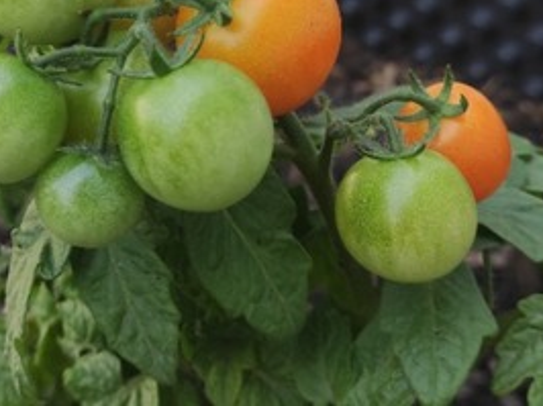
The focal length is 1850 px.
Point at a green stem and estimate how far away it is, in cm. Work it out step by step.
Location: (311, 168)
Opposite edges: (288, 115), (333, 229)
Span in pixels = √((333 − 288)² + (229 − 115)²) = 123 px
Actual span ≈ 3.2 cm
Depth = focal length × actual span / span in pixels = 1850 × 3.2 / 123 = 48.1 cm
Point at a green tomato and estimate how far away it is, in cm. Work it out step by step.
Location: (196, 135)
Opposite edges: (117, 119), (272, 151)
Span in pixels = √((272 − 117)² + (151 − 119)²) = 158 px
Actual span ≈ 3.5 cm
Depth = focal length × actual span / span in pixels = 1850 × 3.5 / 158 = 41.0 cm
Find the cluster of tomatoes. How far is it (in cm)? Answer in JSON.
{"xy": [137, 98], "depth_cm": 41.1}
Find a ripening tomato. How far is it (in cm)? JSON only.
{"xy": [274, 25], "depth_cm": 42.1}
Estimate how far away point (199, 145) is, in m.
0.401
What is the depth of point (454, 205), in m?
0.436
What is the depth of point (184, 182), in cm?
40.6
